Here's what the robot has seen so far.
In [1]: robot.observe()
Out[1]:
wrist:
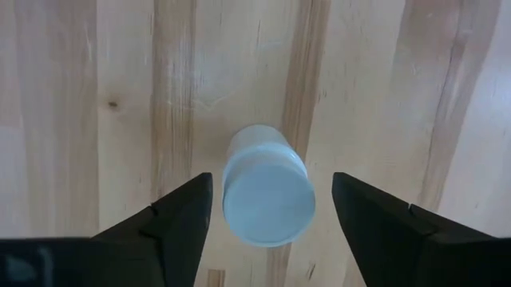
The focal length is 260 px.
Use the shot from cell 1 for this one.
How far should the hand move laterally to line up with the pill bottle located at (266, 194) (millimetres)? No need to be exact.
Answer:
5 millimetres to the left
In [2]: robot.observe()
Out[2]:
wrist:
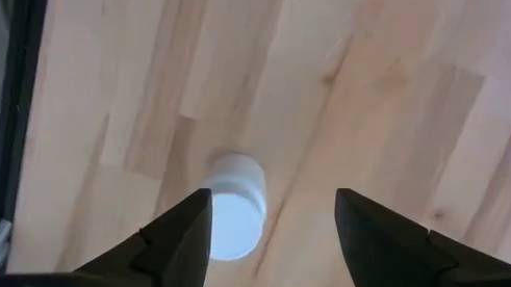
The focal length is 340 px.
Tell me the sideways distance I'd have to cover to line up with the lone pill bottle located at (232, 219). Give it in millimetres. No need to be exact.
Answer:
18 millimetres to the left
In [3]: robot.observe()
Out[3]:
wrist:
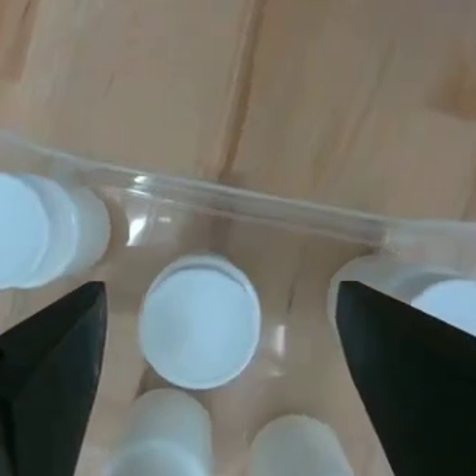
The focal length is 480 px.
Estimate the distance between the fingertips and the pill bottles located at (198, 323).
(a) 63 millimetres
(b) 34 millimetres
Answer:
(b)
